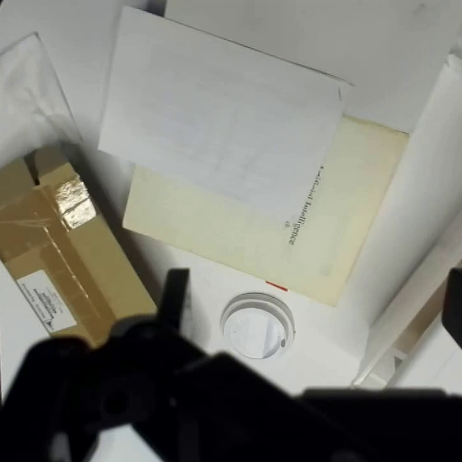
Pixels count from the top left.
1. Across, is the paper at (222, 116) bigger than 8.7 inches? Answer yes or no.
no
2. Need the paper at (222, 116)'s length. (in inches)
8.3 inches
3. Find the depth of the paper at (222, 116). (in inches)
17.1 inches
